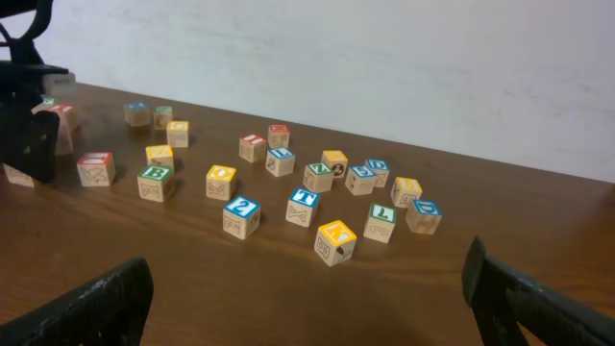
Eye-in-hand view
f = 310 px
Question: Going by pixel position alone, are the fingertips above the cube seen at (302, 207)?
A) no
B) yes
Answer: A)

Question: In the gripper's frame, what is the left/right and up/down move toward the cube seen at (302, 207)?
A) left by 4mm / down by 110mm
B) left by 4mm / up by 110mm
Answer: A)

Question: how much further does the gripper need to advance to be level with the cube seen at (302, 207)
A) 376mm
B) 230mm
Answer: B)

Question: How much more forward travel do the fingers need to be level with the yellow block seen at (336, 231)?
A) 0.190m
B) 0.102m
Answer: A)

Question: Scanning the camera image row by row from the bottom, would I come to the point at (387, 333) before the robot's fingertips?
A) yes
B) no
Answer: A)

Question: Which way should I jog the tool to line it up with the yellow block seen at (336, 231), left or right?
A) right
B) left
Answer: A)

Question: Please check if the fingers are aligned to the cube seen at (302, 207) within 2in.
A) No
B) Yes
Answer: A)

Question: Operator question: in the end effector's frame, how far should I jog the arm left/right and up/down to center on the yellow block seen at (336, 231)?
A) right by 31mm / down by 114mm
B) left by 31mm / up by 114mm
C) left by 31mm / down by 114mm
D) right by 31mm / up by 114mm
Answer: A)

